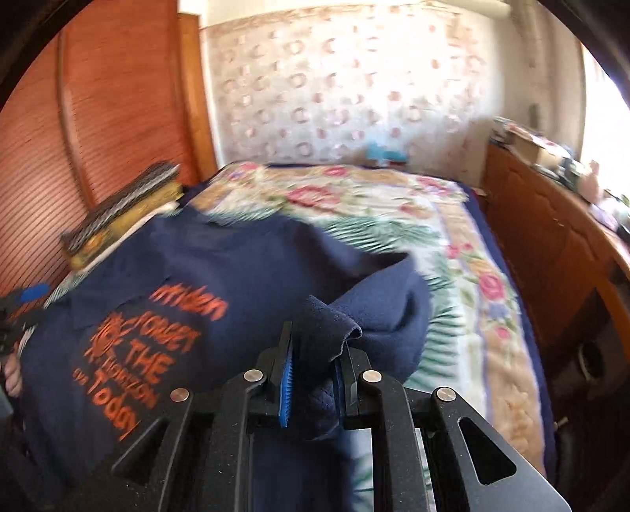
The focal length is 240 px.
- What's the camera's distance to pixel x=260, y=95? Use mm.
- 1683mm
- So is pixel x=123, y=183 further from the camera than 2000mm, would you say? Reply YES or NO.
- NO
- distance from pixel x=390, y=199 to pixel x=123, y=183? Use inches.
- 49.0in
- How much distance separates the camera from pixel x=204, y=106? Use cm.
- 168.3cm
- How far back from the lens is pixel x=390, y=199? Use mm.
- 1060mm
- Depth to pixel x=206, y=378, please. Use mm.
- 206mm
